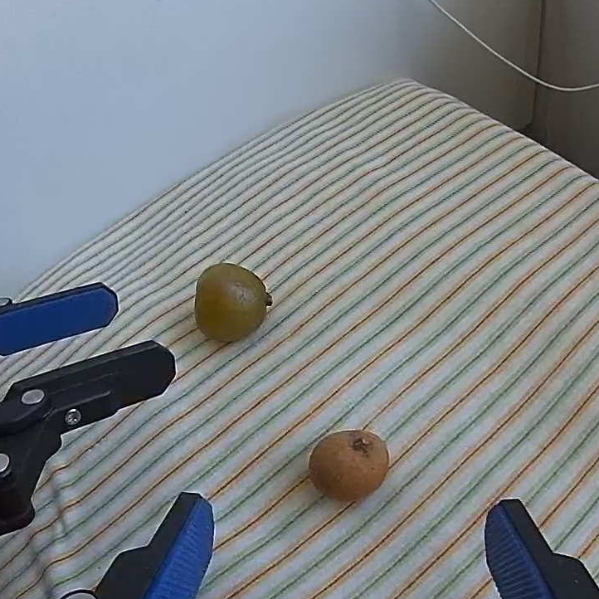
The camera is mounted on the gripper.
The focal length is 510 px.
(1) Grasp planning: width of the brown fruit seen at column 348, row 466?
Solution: 2.7 centimeters.
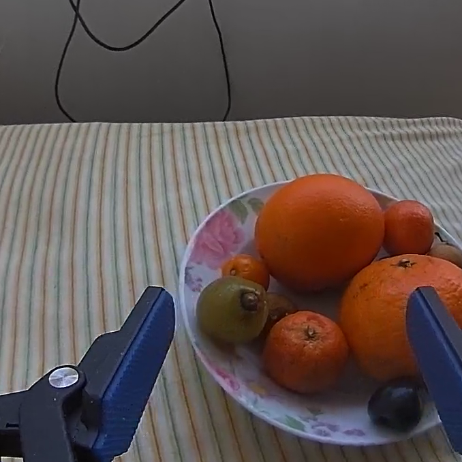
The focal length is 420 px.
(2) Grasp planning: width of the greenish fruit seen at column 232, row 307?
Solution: 3.2 centimeters.
